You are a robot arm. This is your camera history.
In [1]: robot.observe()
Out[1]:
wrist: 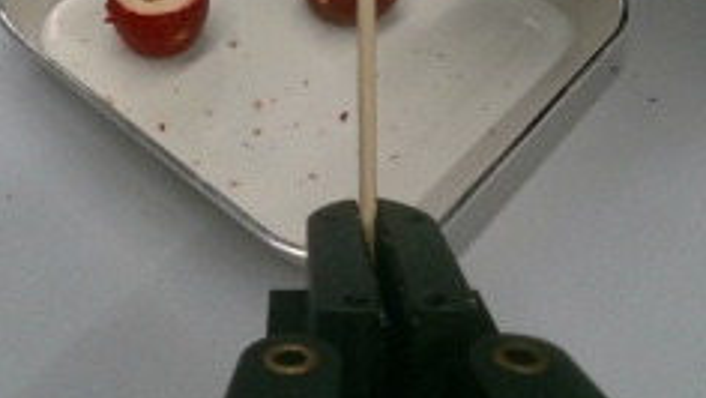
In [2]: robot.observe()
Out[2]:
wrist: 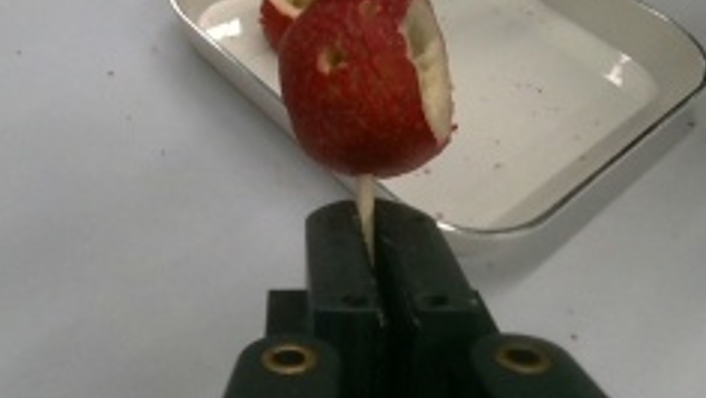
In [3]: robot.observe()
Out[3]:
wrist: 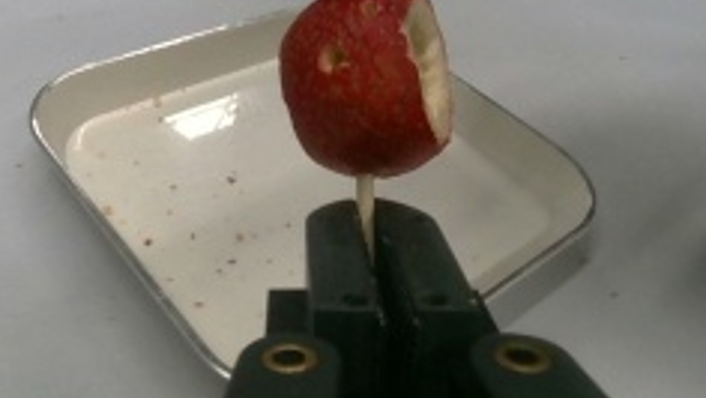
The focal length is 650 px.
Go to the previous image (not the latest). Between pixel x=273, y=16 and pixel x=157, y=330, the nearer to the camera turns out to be pixel x=157, y=330.
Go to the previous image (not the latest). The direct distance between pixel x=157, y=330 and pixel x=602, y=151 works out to fifteen centimetres.
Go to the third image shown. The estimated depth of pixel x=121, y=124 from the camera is twenty-three centimetres.
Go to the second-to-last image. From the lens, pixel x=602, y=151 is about twenty-two centimetres away.
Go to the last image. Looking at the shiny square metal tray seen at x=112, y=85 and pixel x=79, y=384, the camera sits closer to pixel x=79, y=384.
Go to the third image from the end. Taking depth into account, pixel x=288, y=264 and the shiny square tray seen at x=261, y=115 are five centimetres apart.
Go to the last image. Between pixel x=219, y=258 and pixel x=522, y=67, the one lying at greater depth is pixel x=522, y=67.
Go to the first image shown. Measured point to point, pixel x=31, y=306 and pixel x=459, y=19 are sixteen centimetres apart.
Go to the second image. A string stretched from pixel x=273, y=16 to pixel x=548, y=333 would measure thirteen centimetres.
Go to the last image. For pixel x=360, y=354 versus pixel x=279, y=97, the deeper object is pixel x=279, y=97.
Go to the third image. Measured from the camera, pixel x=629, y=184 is twenty-six centimetres away.
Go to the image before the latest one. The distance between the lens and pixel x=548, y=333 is seventeen centimetres.
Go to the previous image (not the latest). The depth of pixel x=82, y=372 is fourteen centimetres.
